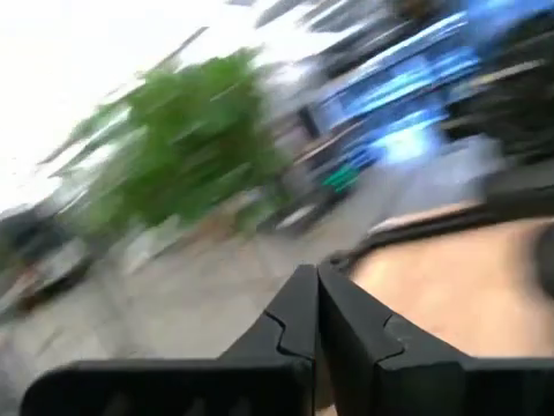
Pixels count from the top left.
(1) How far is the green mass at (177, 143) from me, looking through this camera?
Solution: around 0.33 meters
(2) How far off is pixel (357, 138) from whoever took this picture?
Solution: around 4.55 meters
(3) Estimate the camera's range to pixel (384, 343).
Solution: around 0.06 meters
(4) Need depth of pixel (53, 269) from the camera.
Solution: around 2.25 meters
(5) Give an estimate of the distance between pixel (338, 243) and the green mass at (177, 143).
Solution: around 3.28 meters
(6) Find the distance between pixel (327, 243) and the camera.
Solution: around 3.66 meters
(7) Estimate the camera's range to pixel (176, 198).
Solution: around 0.34 meters
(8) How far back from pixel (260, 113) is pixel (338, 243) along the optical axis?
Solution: around 3.17 meters
